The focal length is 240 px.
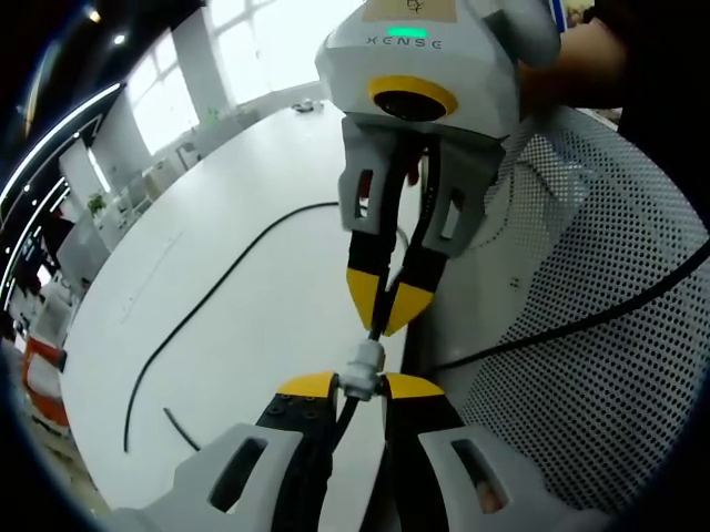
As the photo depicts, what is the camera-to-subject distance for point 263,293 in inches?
12.03

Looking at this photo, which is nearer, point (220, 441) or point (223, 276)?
point (220, 441)

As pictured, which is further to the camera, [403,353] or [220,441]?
[403,353]

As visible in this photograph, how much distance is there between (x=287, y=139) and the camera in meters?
0.81

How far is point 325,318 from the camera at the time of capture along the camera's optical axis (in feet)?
0.87

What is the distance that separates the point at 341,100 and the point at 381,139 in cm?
4.1

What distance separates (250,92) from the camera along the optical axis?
1.84 m

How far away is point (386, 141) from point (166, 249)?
1.977ft

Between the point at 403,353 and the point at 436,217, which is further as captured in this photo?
the point at 403,353

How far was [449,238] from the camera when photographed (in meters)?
0.11

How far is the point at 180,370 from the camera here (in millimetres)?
236

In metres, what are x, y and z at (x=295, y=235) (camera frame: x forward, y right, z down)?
(0.376, -0.103, -0.055)

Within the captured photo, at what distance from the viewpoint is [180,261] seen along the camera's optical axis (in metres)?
0.40

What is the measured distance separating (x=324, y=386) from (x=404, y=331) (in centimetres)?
16.2

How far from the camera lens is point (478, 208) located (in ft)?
0.33

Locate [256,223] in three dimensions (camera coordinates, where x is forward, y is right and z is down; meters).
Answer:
(0.425, -0.198, -0.089)

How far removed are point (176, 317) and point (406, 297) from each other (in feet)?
1.23
